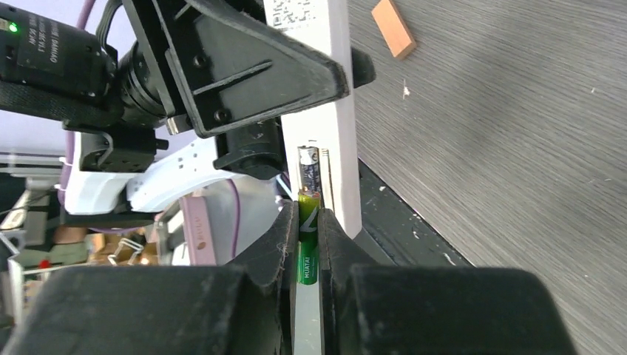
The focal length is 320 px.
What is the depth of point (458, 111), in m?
0.322
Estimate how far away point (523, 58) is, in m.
0.280
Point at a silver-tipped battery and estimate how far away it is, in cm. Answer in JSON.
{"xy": [307, 151], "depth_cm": 16.8}
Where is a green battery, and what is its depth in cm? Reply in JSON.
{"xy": [312, 201], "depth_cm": 14.5}
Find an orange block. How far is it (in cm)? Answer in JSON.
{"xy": [392, 27], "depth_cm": 36.6}
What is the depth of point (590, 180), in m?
0.245
